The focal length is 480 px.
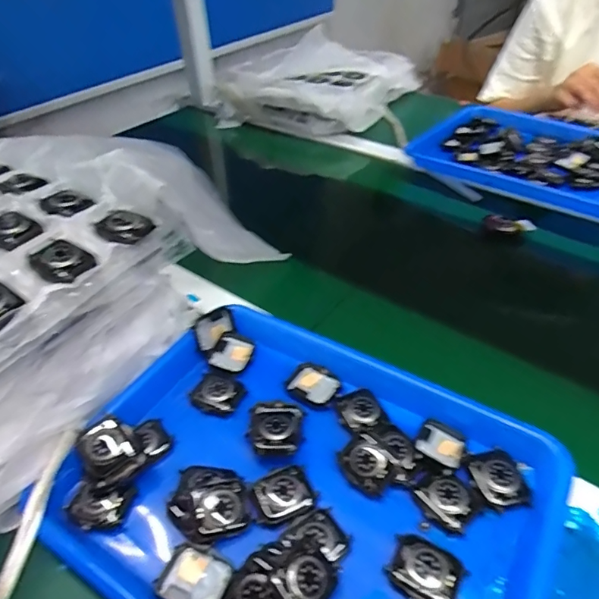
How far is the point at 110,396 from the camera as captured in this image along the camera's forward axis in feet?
1.31

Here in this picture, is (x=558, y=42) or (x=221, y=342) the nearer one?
(x=221, y=342)

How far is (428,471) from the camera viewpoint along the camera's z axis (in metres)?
0.35

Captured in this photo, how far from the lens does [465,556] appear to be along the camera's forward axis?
319 mm

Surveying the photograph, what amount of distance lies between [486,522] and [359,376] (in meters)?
0.15

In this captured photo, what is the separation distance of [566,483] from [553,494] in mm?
13

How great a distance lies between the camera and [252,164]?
100.1 cm

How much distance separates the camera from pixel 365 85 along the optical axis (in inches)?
32.84

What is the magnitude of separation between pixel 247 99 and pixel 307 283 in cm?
42.3

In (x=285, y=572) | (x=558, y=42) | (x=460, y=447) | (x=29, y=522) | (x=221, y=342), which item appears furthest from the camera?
(x=558, y=42)

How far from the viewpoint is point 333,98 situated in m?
0.79

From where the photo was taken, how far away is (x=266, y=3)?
145.7cm

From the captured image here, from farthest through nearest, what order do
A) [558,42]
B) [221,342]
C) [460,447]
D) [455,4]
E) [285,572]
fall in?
[455,4] → [558,42] → [221,342] → [460,447] → [285,572]

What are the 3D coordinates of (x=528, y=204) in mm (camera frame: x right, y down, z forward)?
(313, -130, 653)

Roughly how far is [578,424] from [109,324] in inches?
23.47

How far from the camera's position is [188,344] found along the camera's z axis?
0.45 meters

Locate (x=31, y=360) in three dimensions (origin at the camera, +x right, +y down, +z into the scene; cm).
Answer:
(-18.1, 4.1, 32.2)

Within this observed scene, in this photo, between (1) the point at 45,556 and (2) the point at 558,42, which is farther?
(2) the point at 558,42

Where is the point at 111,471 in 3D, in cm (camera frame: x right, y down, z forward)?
(-13.9, 12.7, 35.4)

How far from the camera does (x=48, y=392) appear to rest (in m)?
0.35

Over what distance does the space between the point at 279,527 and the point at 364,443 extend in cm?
8.5

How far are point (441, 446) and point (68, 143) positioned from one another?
46.4 cm
